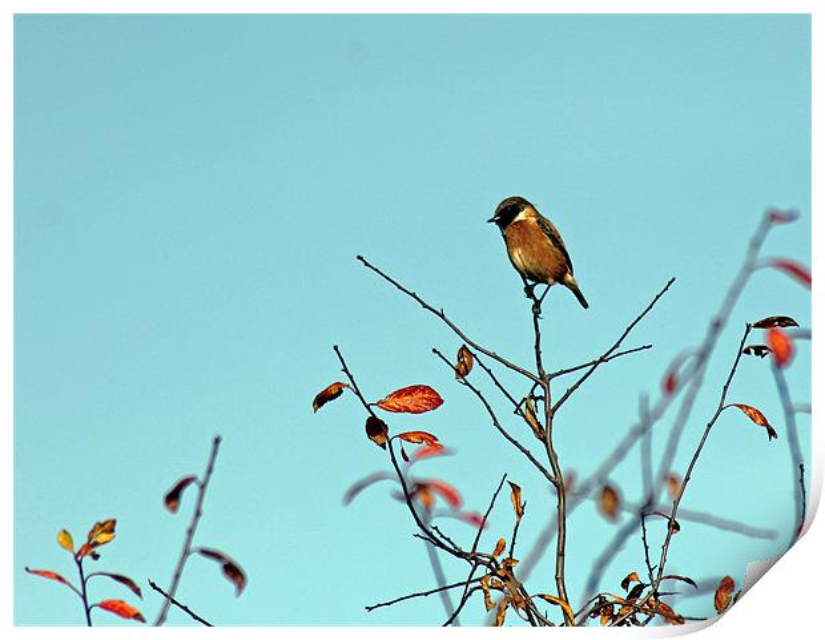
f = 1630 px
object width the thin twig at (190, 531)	5 mm.
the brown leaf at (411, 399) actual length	48 mm.
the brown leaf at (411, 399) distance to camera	1201 mm.
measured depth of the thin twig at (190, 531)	1165 mm.
